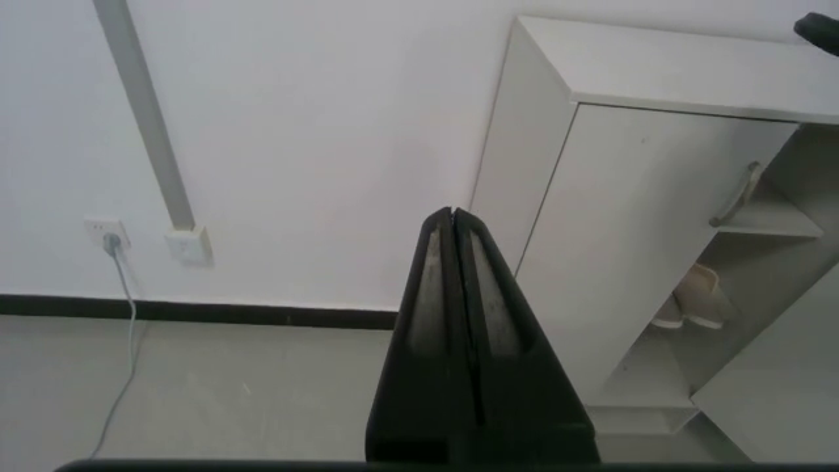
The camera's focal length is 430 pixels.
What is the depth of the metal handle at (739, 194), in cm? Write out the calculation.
Actual size ≈ 8.9 cm
Endpoints: (718, 225), (761, 165)
Size in the image = √((761 - 718)² + (225 - 165)²) = 74 px
Distance from the camera = focal length × actual size / size in the image = 430 × 8.9 / 74 = 51.7 cm
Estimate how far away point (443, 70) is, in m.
0.70
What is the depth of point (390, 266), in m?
1.02
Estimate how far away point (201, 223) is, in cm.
90.8
